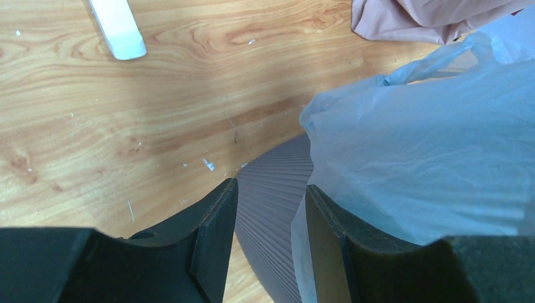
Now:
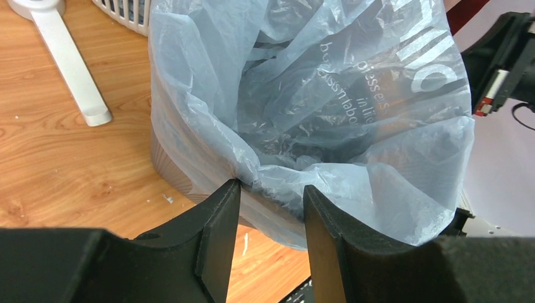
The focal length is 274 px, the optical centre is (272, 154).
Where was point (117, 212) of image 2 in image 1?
[147, 176]
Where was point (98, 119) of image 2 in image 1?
[128, 51]
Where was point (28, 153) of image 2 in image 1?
[36, 87]
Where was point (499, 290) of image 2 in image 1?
on the gripper
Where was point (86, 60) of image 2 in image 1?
out of view
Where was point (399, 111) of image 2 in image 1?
out of view
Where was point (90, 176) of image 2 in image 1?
[115, 126]
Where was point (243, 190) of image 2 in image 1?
moved
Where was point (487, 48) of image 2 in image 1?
moved
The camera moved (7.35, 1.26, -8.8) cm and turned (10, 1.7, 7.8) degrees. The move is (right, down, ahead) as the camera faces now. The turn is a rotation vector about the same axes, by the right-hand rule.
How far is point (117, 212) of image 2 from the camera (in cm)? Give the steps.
In image 1: (147, 176)
Lens distortion: small
Corrected for the turn = (147, 176) rotated by (-10, -1.7, -7.8) degrees = (140, 244)
Disparity in y = 244 - 212 = 32 px
Pixels from centre = 244 - 154 = 90 px
Depth = (focal length × move down - pixels from centre × move ahead) / disparity = (274 × 1.26 - 90 × (-8.8)) / 32 = (345.24 - (-792)) / 32 = 1137.24 / 32 = 35.5 cm
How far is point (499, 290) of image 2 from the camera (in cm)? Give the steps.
In image 1: it moves with the camera, so can't triangulate
Depth ≈ 3.0 cm
